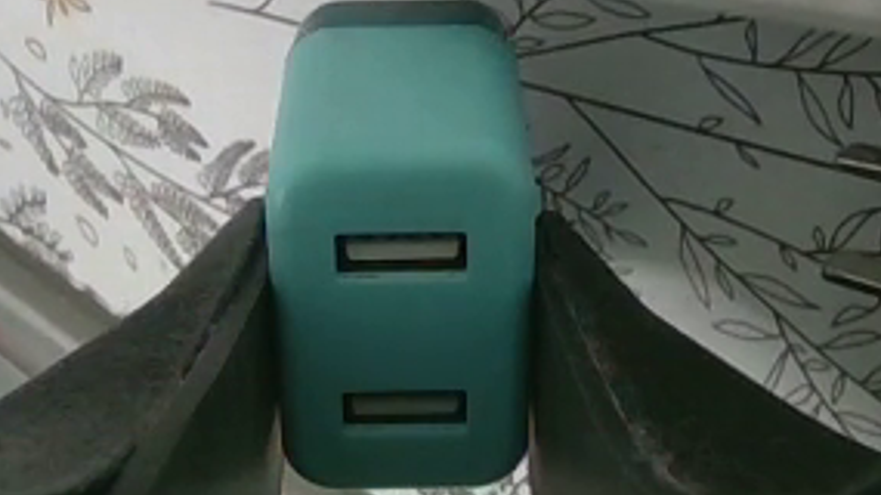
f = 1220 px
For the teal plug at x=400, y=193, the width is 2.5 cm.
